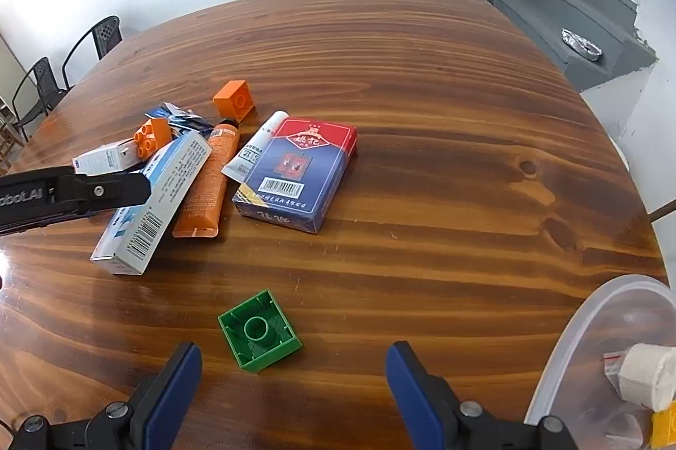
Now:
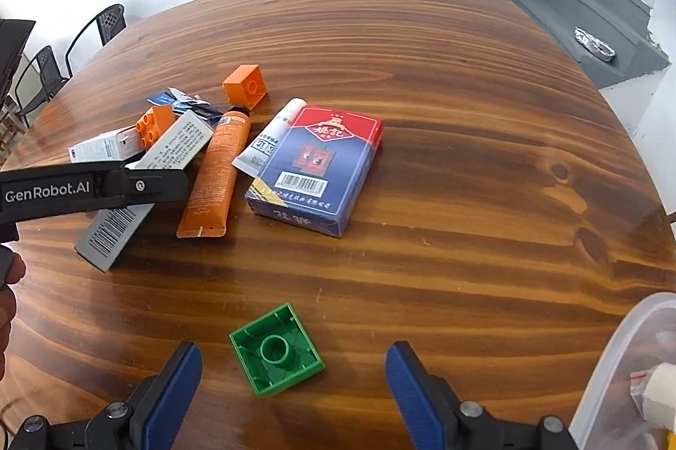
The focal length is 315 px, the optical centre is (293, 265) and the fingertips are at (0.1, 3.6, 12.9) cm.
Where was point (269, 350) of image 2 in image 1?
[252, 330]
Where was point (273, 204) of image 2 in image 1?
[256, 206]
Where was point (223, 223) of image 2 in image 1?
[215, 225]
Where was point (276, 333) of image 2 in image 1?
[258, 315]
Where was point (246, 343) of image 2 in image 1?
[232, 325]
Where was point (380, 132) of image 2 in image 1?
[354, 139]
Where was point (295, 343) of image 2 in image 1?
[275, 324]
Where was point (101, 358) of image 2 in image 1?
[105, 348]
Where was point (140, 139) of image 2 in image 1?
[138, 149]
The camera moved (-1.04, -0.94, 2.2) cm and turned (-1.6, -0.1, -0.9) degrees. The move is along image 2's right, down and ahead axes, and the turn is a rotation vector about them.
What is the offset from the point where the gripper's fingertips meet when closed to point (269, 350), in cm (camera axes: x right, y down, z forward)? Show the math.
Same point in image 1: (252, 330)
Lens distortion: small
With the camera's turn undone = (252, 330) rotated by (1.6, 0.1, 0.9) degrees = (252, 320)
Disparity in y = 320 − 350 = -30 px
Pixels from centre = 320 − 265 = 55 px
Depth = (focal length × move down − pixels from centre × move ahead) / disparity = (315 × (-0.94) − 55 × 2.2) / (-30) = (-296.1 − 121) / (-30) = -417.1 / (-30) = 13.9 cm
Right of the camera ≈ -1.1 cm
Down from the camera ≈ 3.9 cm
Offset = (right, down, depth) − fingertips = (-1.1, 3.9, 13.9) − (0.1, 3.6, 12.9) = (-1.2, 0.3, 1.0) cm
Between the fingers? maybe
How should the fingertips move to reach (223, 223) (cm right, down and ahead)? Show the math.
Same point in image 1: (215, 225)
Lens distortion: small
With the camera's turn undone = (215, 225) rotated by (1.6, 0.1, 0.9) degrees = (216, 215)
Disparity in y = 215 − 223 = -8 px, too small to triangulate
Estimated depth ≈ 18.2 cm
Right of the camera ≈ -4.2 cm
Down from the camera ≈ -2.5 cm
Offset = (right, down, depth) − fingertips = (-4.2, -2.5, 18.2) − (0.1, 3.6, 12.9) = (-4.3, -6.1, 5.3) cm
Between the fingers? no
